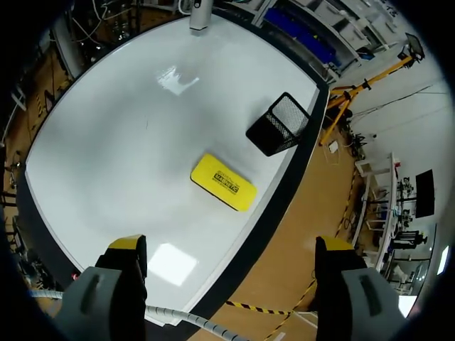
[INFO] physical length of the eraser: 11.3 centimeters
[INFO] the eraser width: 5.1 centimeters
[INFO] measured depth of the eraser: 24.1 centimeters
